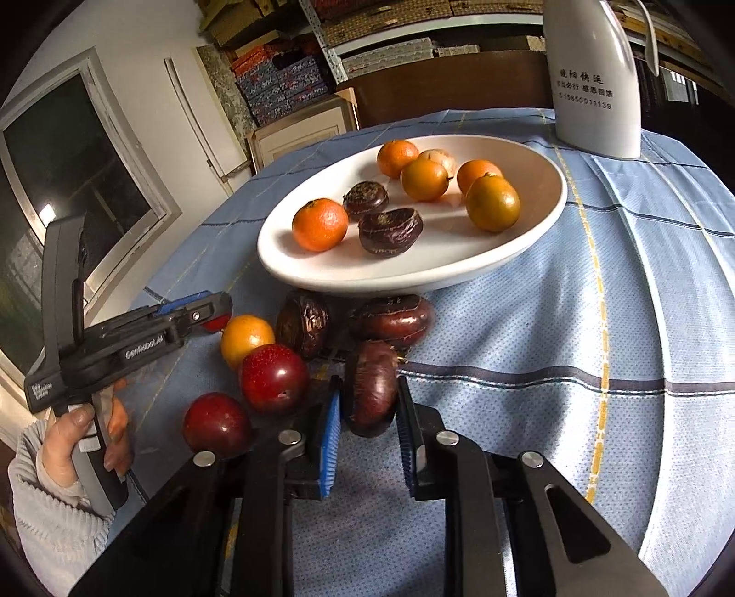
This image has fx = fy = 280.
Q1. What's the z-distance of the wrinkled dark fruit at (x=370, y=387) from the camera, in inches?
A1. Roughly 4.1in.

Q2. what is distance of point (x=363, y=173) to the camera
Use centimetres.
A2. 30.2cm from the camera.

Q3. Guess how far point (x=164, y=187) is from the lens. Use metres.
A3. I'd estimate 0.961m.

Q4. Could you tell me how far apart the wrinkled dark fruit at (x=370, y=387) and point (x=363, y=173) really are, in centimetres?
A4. That's roughly 27.5cm.

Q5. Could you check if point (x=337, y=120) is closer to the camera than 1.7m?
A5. Yes.

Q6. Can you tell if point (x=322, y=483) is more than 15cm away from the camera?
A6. No.

